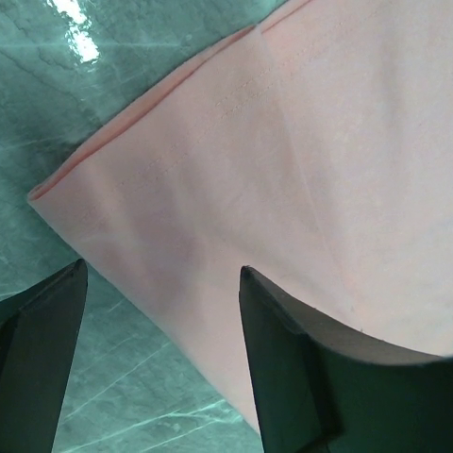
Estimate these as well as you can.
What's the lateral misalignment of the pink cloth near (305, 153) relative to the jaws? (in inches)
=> 3 inches to the right.
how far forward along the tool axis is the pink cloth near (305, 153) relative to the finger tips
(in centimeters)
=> 8 centimeters.
